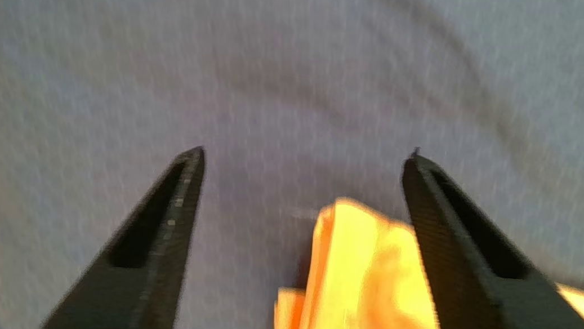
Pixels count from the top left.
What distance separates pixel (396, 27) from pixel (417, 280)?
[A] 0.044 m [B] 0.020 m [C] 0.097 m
C
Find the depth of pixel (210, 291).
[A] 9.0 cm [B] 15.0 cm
B
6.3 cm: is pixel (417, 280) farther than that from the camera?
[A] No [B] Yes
B
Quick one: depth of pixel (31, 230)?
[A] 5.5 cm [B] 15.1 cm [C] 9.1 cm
B
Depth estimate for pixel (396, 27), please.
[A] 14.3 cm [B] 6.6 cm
A
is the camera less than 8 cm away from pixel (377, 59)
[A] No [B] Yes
A
